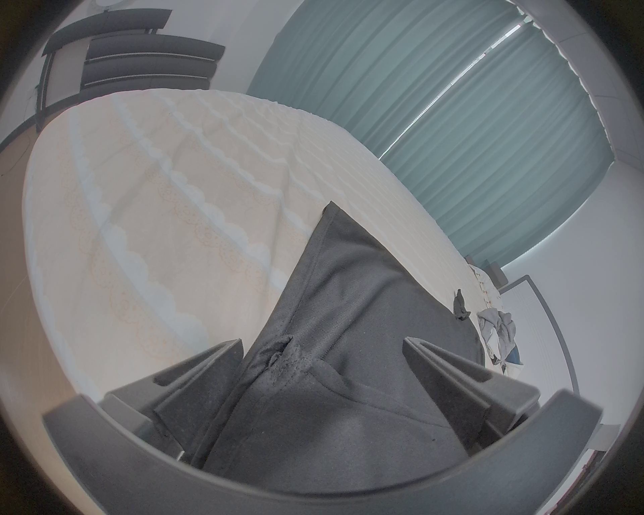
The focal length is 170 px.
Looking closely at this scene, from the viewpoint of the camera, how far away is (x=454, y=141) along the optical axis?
103.5cm

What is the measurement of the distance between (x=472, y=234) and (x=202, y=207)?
6.554 feet

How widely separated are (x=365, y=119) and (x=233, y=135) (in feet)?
4.94

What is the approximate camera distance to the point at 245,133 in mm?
244

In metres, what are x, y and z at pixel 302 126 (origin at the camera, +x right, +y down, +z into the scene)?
(-0.059, -0.404, 0.458)

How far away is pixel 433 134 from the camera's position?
1.08 metres

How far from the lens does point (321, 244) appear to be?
0.637 ft

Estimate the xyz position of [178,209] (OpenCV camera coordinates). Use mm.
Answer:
(-119, -41, 117)

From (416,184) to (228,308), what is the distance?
167.3 centimetres

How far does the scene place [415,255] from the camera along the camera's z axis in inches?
15.20

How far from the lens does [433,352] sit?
73 millimetres

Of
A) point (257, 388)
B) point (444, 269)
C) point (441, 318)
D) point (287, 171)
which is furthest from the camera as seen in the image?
point (444, 269)

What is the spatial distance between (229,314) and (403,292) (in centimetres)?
23.2

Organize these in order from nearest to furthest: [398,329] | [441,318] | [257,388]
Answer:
[257,388] → [398,329] → [441,318]

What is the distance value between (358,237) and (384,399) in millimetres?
195

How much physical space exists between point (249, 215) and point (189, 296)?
9.5 cm

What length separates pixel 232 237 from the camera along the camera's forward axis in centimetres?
13.7

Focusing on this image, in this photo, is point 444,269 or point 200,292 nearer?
point 200,292

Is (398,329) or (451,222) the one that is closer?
(398,329)

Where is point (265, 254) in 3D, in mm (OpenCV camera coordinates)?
(-49, -4, 149)

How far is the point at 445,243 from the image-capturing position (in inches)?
34.57

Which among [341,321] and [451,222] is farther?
[451,222]

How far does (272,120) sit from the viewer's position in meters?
0.35
